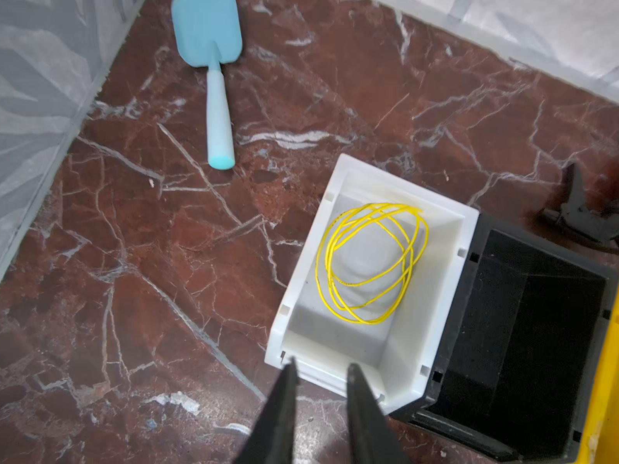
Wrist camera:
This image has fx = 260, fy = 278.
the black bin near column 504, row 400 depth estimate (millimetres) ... 257
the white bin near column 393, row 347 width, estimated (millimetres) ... 121
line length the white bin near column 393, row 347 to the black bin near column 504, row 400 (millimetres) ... 124
